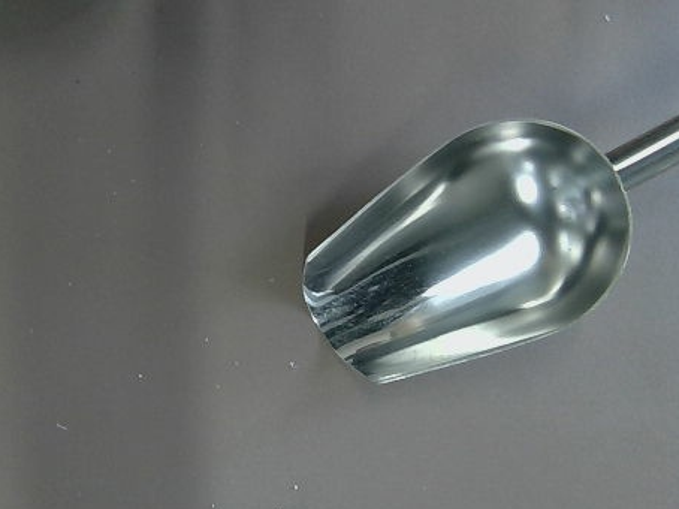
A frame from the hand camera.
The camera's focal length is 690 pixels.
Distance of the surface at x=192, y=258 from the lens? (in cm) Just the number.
33.4
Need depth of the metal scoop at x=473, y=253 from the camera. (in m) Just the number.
0.321
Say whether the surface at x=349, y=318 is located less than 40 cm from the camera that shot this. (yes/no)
yes
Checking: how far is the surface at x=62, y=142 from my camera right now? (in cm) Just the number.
32.7
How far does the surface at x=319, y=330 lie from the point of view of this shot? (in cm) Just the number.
33.9
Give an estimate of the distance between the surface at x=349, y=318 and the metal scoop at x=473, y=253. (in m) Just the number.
0.065
